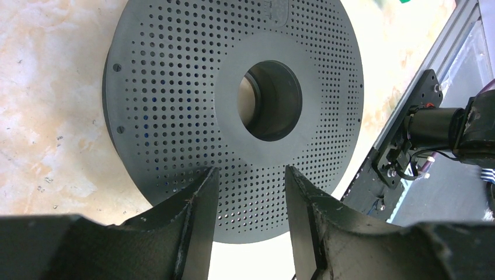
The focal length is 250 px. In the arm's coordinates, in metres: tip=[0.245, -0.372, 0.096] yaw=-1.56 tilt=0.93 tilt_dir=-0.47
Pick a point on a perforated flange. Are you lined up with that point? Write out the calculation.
Perforated flange: pixel (190, 44)
Where the gripper would land if lowered straight down: (239, 168)
Offset right in the image ~ -0.032 m
Offset up in the image ~ 0.071 m
Image right, in the arm's axes = (cos(yaw), sin(yaw)) = (cos(-1.56), sin(-1.56)) = (0.011, -1.000)
Image up, in the arm's axes = (-sin(yaw), cos(yaw)) = (1.000, 0.011)
Move = offset right * image right + offset up * image up = -0.032 * (0.011, -1.000) + 0.071 * (1.000, 0.011) = (0.071, 0.033) m
Target = tip + move = (0.245, -0.372) + (0.071, 0.033) = (0.316, -0.339) m
Length of the move = sqrt(0.071**2 + 0.033**2) = 0.078 m
Lined up (within 0.02 m)? 0.078 >= 0.02, so no
